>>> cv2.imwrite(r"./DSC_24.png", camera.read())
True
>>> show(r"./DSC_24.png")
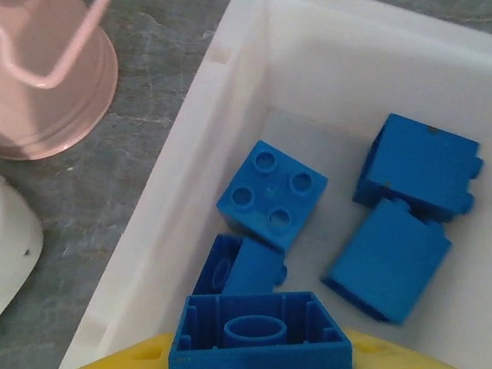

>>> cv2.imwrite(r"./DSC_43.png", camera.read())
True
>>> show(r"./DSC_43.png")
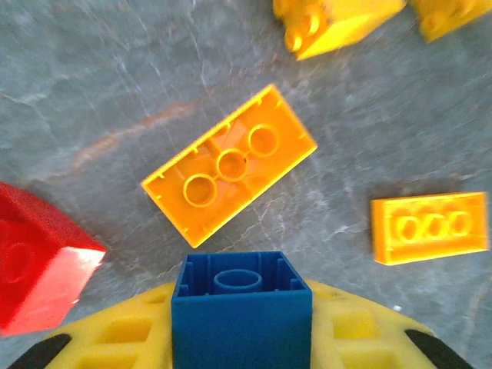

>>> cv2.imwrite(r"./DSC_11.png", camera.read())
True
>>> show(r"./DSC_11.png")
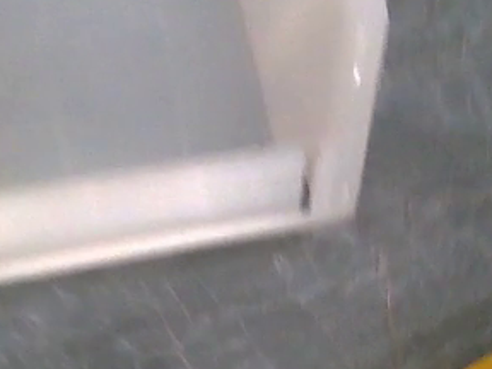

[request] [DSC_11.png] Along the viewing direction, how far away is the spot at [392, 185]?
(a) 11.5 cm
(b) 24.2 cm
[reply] b
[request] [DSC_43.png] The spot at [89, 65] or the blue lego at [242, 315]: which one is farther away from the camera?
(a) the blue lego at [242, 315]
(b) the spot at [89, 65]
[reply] b
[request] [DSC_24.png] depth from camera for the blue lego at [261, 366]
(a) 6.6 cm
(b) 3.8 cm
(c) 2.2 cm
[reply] a
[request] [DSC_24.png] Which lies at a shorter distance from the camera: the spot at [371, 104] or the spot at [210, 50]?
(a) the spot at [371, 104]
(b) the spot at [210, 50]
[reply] b
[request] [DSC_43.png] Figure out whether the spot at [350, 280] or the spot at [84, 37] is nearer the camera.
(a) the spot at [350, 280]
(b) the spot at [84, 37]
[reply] b
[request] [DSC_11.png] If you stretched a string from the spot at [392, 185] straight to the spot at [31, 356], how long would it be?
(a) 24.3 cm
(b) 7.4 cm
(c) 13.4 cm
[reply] c
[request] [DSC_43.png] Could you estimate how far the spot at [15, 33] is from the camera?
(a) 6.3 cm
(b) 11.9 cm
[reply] b
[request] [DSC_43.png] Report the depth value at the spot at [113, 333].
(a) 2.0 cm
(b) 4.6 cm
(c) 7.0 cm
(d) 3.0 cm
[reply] c
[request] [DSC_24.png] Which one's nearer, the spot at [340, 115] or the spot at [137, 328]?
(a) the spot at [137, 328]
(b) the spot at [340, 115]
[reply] a
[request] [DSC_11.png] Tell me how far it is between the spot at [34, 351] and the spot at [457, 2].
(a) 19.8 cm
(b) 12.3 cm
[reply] a
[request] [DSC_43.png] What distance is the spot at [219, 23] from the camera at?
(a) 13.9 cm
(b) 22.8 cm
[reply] a
